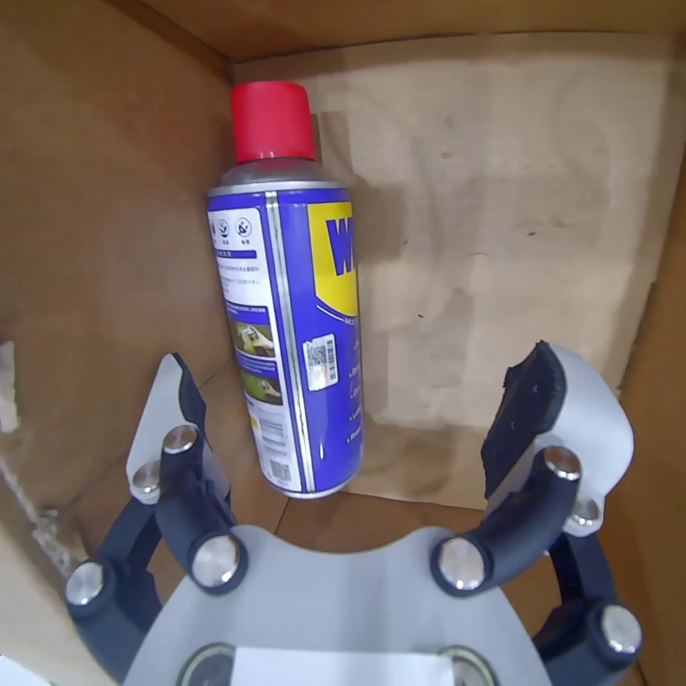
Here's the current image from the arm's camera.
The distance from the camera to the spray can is 12.0 centimeters.
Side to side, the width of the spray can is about 5.9 centimeters.
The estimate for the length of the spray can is 19.1 centimeters.
